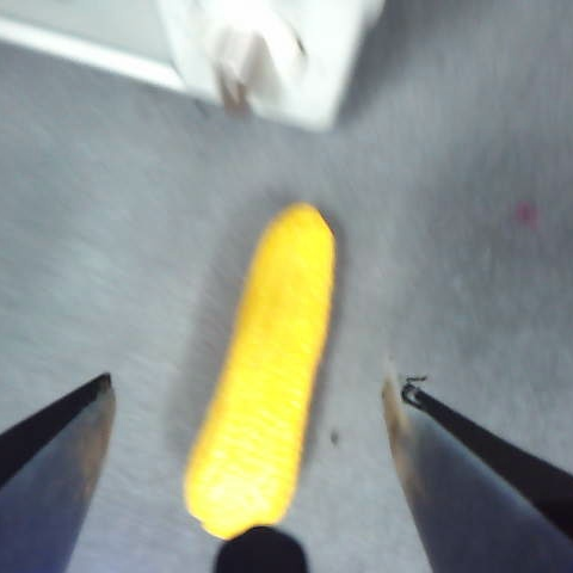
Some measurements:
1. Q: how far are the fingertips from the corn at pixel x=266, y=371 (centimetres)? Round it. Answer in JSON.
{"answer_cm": 7}
